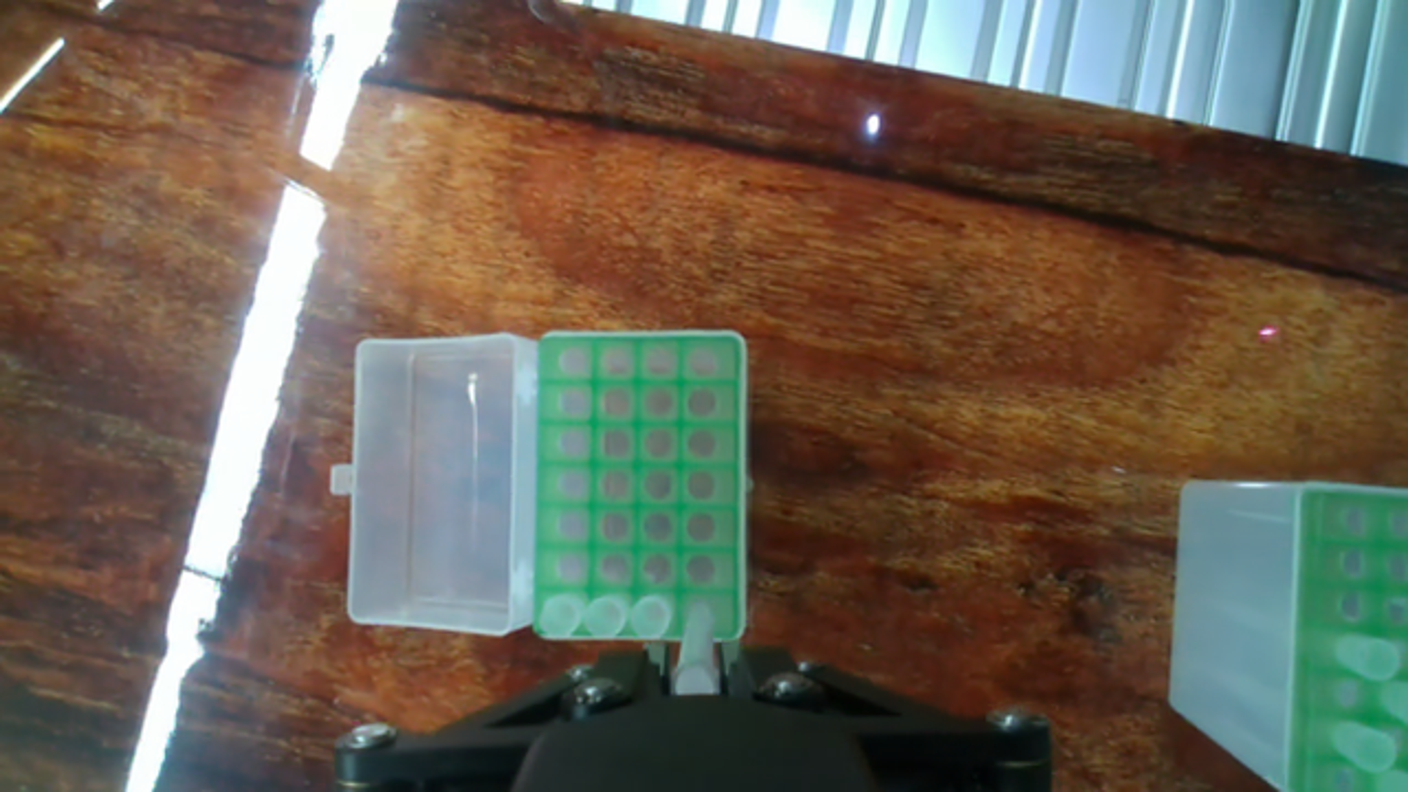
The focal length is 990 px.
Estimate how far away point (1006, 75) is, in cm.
54.1
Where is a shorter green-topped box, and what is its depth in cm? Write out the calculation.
Position in the image: (643, 392)
Edges: (538, 485), (745, 487)
Apparent size = sqrt((745 - 538)^2 + (487 - 485)^2) = 207 px
Physical size ≈ 8.4 cm
Distance from the camera = focal length * physical size / apparent size = 990 * 8.4 / 207 = 40.2 cm
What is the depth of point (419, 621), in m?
0.442
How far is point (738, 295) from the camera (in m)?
0.539
